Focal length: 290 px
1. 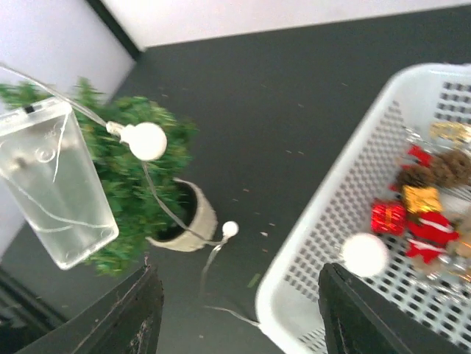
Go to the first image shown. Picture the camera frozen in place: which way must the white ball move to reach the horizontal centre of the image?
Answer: left
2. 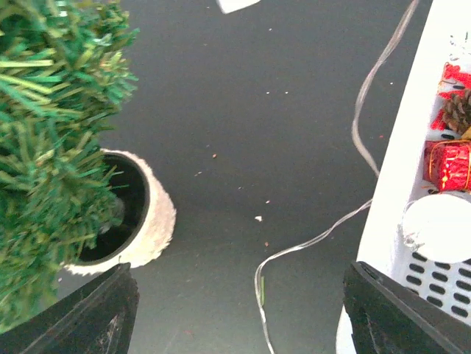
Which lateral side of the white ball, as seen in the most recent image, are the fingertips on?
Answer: left
